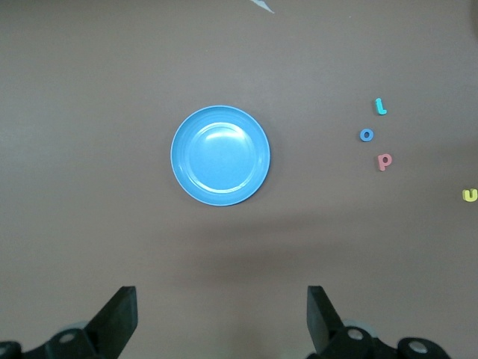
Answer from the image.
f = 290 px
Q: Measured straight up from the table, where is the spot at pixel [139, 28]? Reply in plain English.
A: Its height is 0.0 inches.
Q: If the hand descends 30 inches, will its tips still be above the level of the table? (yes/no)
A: no
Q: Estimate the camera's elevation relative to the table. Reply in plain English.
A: The camera is at 23.2 inches.
